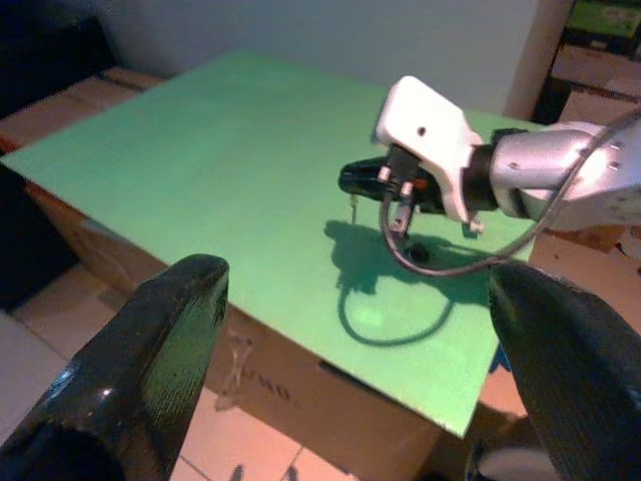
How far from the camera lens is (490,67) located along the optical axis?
0.560m

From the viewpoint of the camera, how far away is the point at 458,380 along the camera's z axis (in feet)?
1.033

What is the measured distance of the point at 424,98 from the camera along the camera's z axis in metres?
0.252

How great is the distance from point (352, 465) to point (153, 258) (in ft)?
1.750

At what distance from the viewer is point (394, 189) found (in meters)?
0.250

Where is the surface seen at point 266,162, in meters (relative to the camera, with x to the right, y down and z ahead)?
(-0.073, -0.102, 0.503)

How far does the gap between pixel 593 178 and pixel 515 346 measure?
0.613 feet

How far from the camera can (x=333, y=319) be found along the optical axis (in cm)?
35.2

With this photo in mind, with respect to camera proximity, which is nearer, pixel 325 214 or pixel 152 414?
pixel 152 414

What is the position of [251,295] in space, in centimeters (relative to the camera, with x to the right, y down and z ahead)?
(-6.6, 4.5, 36.7)

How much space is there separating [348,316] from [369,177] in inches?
4.86

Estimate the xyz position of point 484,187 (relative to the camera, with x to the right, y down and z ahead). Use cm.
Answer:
(10.5, -3.8, 26.9)

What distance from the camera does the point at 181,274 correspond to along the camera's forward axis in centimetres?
8.1

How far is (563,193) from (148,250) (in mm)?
357

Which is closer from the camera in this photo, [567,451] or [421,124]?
[567,451]

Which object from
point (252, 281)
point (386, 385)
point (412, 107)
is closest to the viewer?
point (412, 107)

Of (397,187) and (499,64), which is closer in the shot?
(397,187)

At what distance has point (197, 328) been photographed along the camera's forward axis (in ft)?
0.261

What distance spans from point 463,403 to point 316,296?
5.77 inches

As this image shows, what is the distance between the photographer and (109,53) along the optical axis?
89.8cm

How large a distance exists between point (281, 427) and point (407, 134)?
678 mm

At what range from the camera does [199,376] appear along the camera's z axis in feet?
0.281

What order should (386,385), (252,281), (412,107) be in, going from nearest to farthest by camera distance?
(412,107)
(386,385)
(252,281)
